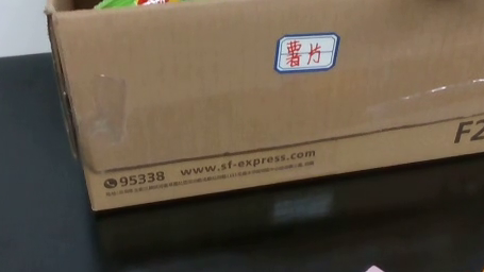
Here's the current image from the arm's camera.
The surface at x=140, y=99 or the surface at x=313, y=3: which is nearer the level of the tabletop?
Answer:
the surface at x=140, y=99
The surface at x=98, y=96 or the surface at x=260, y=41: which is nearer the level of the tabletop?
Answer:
the surface at x=98, y=96
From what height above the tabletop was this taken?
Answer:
0.319 meters
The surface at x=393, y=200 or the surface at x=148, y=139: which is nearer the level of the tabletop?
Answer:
the surface at x=393, y=200
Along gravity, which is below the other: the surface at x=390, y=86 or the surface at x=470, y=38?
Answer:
the surface at x=390, y=86
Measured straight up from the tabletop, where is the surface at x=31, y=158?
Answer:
0.000 meters
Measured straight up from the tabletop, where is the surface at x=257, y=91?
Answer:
0.093 meters
